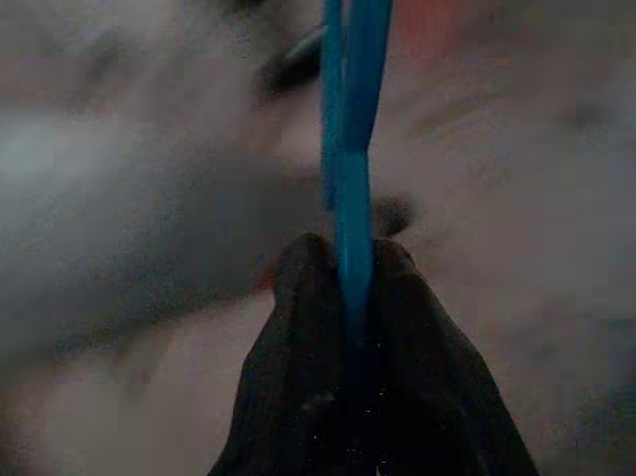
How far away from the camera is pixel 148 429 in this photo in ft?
2.654

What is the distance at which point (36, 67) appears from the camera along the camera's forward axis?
0.841m

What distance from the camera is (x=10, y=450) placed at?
869 mm

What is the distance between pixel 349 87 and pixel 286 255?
35 mm

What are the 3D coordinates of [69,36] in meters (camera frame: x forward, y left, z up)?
(0.819, 0.502, 0.409)

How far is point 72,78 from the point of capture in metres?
0.818

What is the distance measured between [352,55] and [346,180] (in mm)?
23

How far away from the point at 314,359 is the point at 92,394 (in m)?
0.944

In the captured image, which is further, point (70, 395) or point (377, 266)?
point (70, 395)

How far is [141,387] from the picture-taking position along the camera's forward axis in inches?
31.90

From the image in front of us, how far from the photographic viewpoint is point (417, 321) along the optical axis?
0.212 feet

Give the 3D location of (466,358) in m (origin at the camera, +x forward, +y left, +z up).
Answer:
(0.063, -0.023, -0.018)

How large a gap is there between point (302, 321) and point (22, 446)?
1096 mm

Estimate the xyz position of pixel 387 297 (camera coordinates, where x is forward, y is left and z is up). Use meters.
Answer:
(0.069, -0.012, -0.010)

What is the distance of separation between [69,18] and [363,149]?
991 millimetres

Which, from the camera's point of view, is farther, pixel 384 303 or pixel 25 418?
pixel 25 418

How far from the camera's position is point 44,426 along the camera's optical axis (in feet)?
2.788

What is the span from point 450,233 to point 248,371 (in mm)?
598

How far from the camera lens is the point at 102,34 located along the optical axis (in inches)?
31.41

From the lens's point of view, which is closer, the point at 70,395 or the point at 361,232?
the point at 361,232

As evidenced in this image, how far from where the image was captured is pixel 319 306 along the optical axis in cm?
6.8
